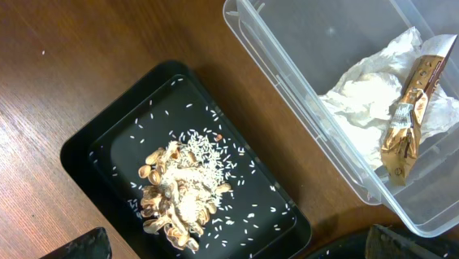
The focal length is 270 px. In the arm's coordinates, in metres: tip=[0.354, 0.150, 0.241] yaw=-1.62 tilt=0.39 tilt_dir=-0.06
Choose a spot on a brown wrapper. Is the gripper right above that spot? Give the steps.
Brown wrapper: at (399, 150)
Where the gripper would land: (238, 160)
Error right in the image ≈ 0.186 m
Error up in the image ≈ 0.019 m
Image right, in the arm's axes = (cos(yaw), sin(yaw)) = (cos(-1.62), sin(-1.62)) = (-0.049, -0.999)
Image up, in the arm's axes = (-sin(yaw), cos(yaw)) = (0.999, -0.049)
Move = error right · image right + error up · image up = 0.186 · (-0.049, -0.999) + 0.019 · (0.999, -0.049) = (0.010, -0.187) m
New position = tip + move = (0.354, 0.150) + (0.010, -0.187) = (0.364, -0.037) m
Distance to move = √(0.010² + (-0.187)²) = 0.187 m
Lined up (within 0.02 m)? 0.187 ≥ 0.02, so no
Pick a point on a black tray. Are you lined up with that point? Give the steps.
Black tray: at (168, 104)
Where the gripper would land: (238, 160)
Error right in the image ≈ -0.089 m
Error up in the image ≈ 0.070 m
Image right, in the arm's axes = (cos(yaw), sin(yaw)) = (cos(-1.62), sin(-1.62)) = (-0.049, -0.999)
Image up, in the arm's axes = (-sin(yaw), cos(yaw)) = (0.999, -0.049)
Move = error right · image right + error up · image up = -0.089 · (-0.049, -0.999) + 0.070 · (0.999, -0.049) = (0.074, 0.085) m
New position = tip + move = (0.354, 0.150) + (0.074, 0.085) = (0.428, 0.235) m
Distance to move = √(0.074² + 0.085²) = 0.113 m
Lined up (within 0.02 m)? 0.113 ≥ 0.02, so no
